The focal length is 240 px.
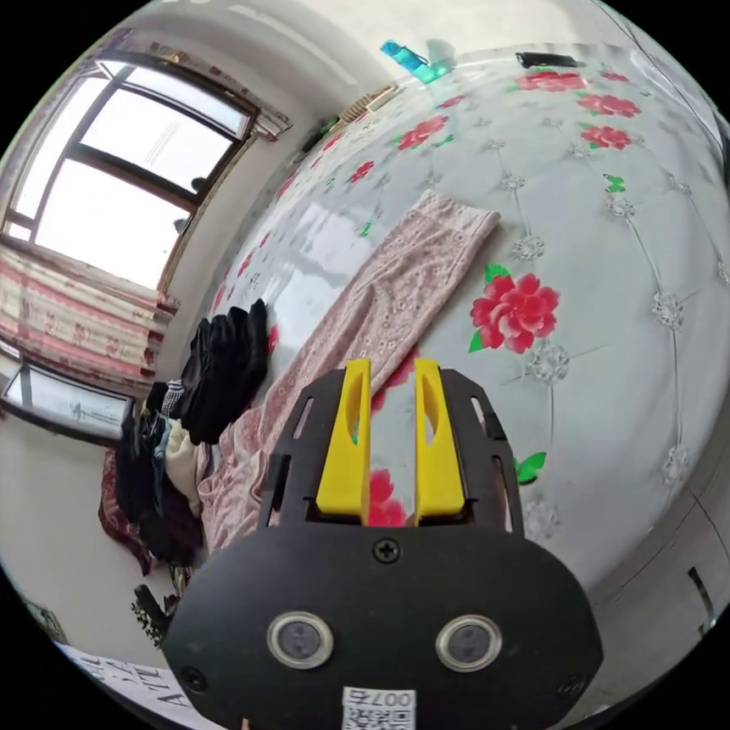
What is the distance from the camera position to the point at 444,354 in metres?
0.236

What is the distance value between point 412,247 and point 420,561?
12.69 inches

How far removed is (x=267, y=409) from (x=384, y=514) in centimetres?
28.6

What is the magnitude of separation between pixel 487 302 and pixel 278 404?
0.365 metres

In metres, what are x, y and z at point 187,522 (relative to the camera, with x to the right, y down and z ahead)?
(-0.702, 0.610, 0.654)

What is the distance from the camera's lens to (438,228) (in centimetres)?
27.2

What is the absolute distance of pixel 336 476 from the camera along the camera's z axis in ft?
0.219

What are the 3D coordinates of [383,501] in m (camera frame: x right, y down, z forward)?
(0.019, 0.148, 0.233)

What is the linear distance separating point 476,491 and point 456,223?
30.5 centimetres

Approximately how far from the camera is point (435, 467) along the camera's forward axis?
0.219 feet

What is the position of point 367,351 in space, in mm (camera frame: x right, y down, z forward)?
(3, -17, 300)

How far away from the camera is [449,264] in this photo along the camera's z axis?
0.819ft

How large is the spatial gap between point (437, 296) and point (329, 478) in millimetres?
234

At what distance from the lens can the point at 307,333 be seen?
1.405 feet

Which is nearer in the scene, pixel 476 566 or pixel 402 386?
pixel 476 566

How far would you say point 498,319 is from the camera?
0.678 ft

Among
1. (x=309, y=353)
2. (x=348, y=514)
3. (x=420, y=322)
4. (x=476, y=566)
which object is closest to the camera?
(x=476, y=566)

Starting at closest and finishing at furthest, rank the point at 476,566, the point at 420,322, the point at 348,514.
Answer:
the point at 476,566 → the point at 348,514 → the point at 420,322

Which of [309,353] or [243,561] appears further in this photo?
[309,353]

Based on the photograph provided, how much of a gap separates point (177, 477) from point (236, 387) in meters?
0.510

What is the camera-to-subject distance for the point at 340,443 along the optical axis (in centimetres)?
7.6

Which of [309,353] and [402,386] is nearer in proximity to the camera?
[402,386]

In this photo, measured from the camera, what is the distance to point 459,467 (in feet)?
0.216
